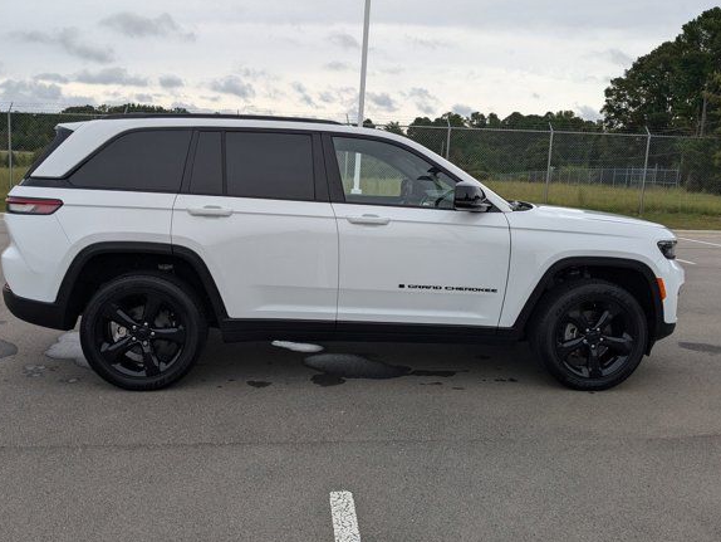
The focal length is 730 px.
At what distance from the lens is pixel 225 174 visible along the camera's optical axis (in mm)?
5019

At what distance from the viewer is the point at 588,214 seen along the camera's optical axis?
544 centimetres

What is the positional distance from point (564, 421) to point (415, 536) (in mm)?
1812

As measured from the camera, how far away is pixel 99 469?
3789 millimetres

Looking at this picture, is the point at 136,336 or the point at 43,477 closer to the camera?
the point at 43,477

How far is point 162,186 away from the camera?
4.96m

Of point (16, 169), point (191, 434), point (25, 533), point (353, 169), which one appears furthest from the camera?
point (16, 169)

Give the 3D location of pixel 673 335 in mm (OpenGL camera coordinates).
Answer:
(3028, -619, -7022)

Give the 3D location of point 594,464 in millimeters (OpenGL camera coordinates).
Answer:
(1289, -1064, -4000)

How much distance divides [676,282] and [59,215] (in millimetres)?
4308

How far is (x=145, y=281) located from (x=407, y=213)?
183cm

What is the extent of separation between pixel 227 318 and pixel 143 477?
4.93ft

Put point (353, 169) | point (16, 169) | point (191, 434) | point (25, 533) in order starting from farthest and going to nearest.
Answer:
point (16, 169) → point (353, 169) → point (191, 434) → point (25, 533)

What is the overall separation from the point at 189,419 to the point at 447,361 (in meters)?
2.28

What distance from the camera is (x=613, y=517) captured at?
340 centimetres

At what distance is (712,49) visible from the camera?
76.5 metres

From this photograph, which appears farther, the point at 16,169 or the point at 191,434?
the point at 16,169

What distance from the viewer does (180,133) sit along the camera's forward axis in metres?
5.07

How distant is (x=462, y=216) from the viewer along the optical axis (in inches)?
198

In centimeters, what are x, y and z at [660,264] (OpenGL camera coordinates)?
(213, 4, -518)

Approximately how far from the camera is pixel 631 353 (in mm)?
5211

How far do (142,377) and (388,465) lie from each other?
1.98m

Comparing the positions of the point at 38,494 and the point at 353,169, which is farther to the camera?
the point at 353,169
